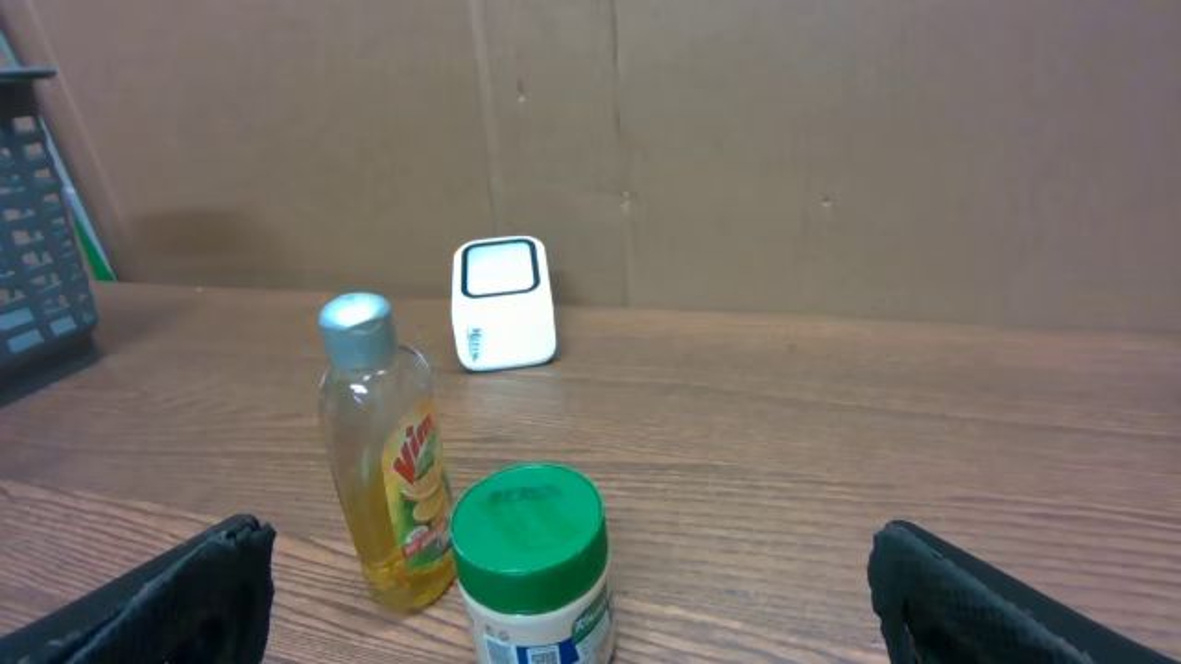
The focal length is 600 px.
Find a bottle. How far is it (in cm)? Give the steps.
Location: (379, 417)
Edge pixels: (331, 460), (438, 441)
Apparent size = √((438 - 331)² + (460 - 441)²) = 109 px
Physical size ≈ 5.0 cm
Distance from the camera = focal length × physical size / apparent size = 600 × 5.0 / 109 = 27.5 cm
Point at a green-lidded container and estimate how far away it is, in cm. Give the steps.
Location: (530, 515)
Edge pixels: (454, 550), (605, 529)
Apparent size = √((605 - 454)² + (550 - 529)²) = 152 px
Physical size ≈ 6.1 cm
Distance from the camera = focal length × physical size / apparent size = 600 × 6.1 / 152 = 24.1 cm
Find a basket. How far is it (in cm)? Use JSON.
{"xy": [47, 301], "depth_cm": 56.5}
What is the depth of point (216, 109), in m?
0.732
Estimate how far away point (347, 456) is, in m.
0.276
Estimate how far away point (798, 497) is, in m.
0.367
